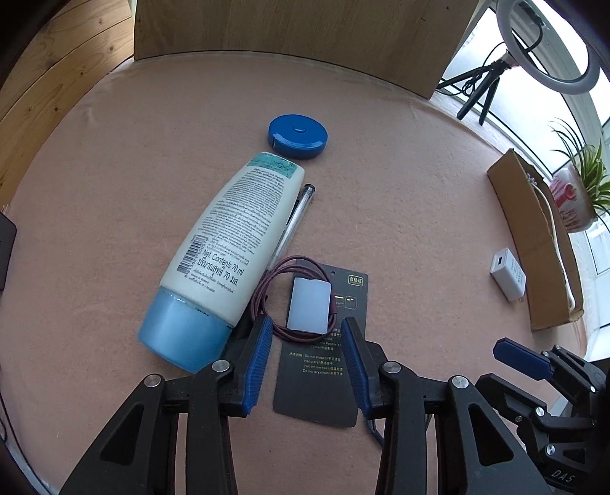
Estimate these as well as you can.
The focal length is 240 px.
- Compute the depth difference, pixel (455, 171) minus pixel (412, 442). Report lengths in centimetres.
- 19.2 centimetres.
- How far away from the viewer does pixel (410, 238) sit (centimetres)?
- 17.2 centimetres.
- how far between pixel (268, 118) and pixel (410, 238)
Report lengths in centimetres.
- 16.2 centimetres.
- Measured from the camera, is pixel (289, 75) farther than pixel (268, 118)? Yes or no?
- Yes.
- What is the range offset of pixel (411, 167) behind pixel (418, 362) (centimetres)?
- 7.2 centimetres.
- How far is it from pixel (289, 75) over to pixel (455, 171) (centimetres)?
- 24.2 centimetres.
